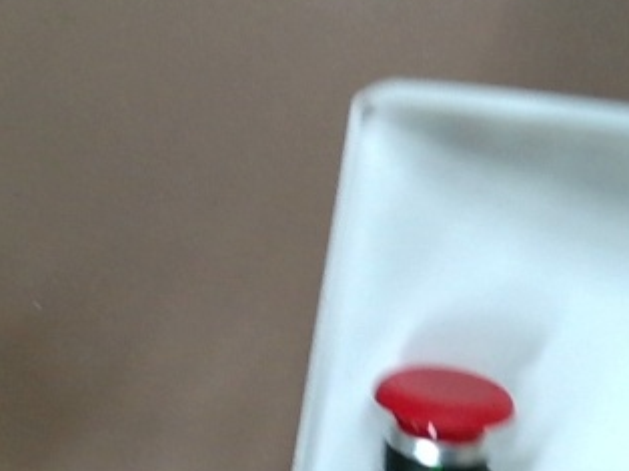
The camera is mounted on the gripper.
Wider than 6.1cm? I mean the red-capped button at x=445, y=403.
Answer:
No
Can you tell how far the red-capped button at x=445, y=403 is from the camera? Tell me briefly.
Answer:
The distance between the lens and the red-capped button at x=445, y=403 is 20.2cm.
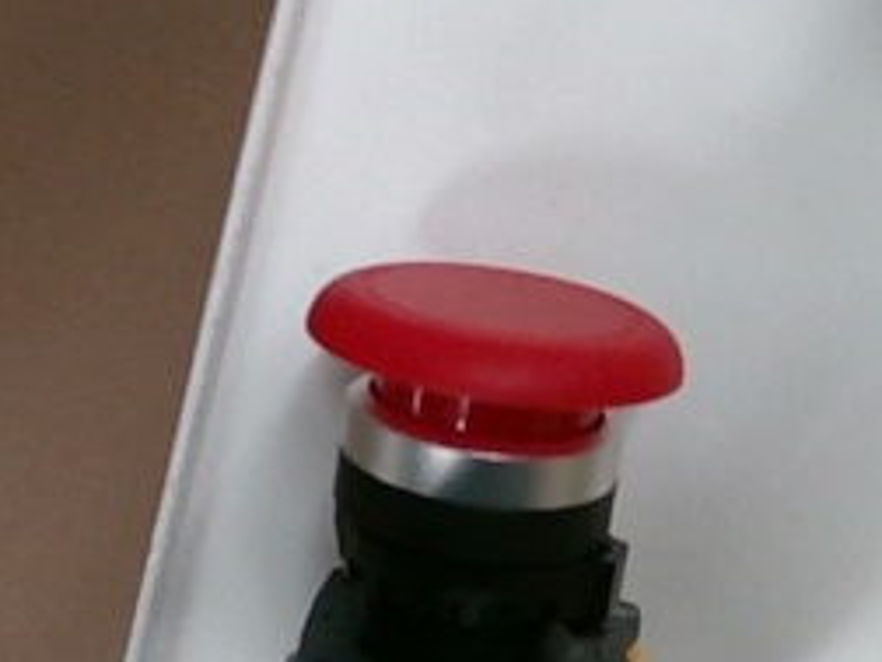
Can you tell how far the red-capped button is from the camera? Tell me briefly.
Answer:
The distance between the lens and the red-capped button is 12.5cm.
